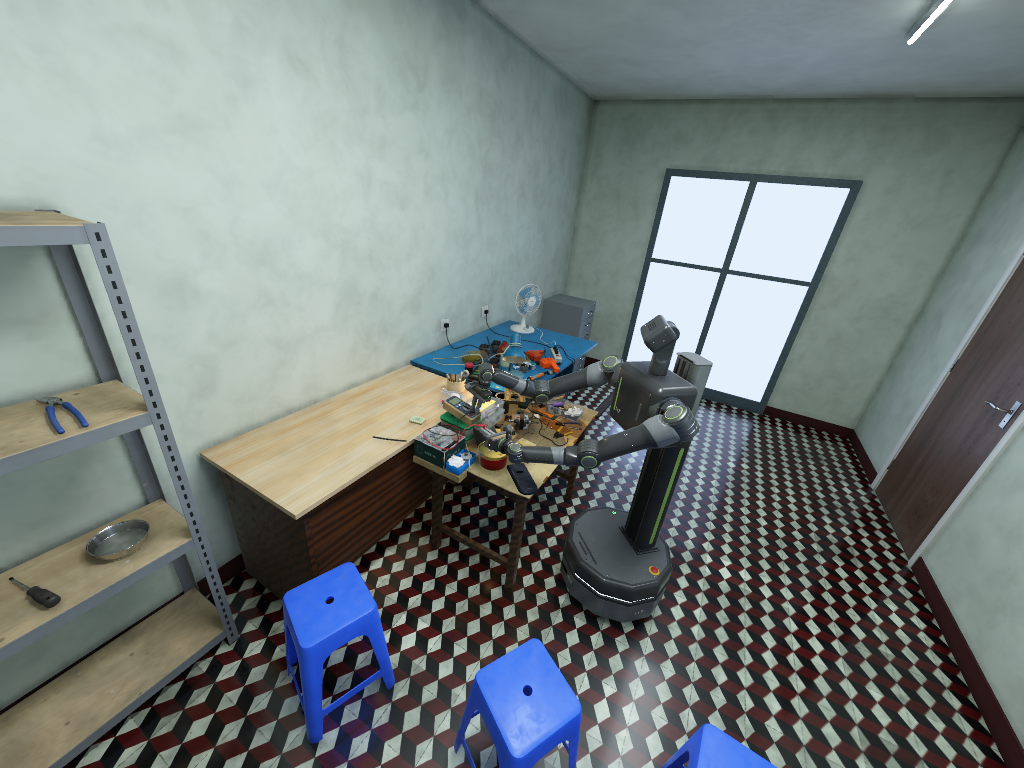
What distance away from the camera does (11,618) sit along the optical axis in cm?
104.9

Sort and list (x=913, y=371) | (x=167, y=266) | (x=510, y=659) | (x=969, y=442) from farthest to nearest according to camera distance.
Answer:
(x=913, y=371) → (x=969, y=442) → (x=167, y=266) → (x=510, y=659)

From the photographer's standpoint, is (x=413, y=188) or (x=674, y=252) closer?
(x=413, y=188)

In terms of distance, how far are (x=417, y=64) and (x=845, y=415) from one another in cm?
445.3

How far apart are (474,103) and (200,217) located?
1745mm

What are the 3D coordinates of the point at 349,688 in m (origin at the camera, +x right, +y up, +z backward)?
(-0.623, -1.167, -1.492)

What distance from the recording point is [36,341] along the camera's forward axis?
109.6cm

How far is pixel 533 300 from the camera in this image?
3170mm

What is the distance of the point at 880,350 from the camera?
3408 mm

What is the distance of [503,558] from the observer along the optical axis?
188.9cm

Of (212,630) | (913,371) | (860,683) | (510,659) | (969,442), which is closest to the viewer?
(510,659)

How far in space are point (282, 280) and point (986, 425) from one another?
365.7 centimetres

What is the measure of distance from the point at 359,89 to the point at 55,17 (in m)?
0.953

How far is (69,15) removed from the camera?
3.236 ft

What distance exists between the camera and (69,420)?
104.3 cm

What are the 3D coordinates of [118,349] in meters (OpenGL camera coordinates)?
(-1.269, 0.111, -1.255)

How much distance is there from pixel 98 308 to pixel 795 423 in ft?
16.286

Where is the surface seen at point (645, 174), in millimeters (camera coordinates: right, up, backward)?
(1313, 2060, -3827)

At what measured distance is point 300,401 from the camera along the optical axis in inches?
74.92

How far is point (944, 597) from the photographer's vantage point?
6.641ft

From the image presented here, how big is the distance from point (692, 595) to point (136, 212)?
2764mm

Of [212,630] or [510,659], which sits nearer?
[510,659]

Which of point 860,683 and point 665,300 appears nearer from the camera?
point 860,683
